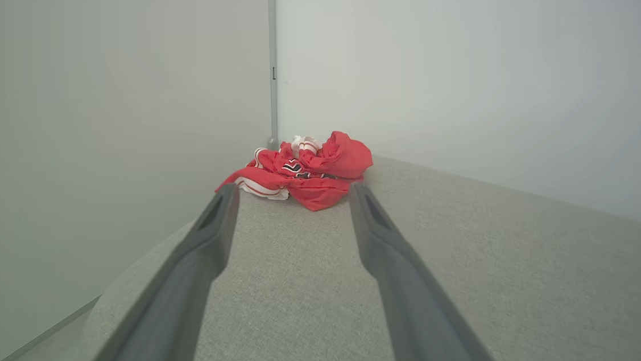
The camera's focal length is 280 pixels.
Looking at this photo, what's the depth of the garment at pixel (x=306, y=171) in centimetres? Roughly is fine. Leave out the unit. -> 40
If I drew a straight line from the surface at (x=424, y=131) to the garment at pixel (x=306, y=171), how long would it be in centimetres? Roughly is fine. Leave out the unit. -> 43
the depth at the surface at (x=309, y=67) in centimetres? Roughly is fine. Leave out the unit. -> 79
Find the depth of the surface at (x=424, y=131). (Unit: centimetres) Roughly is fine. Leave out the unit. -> 71
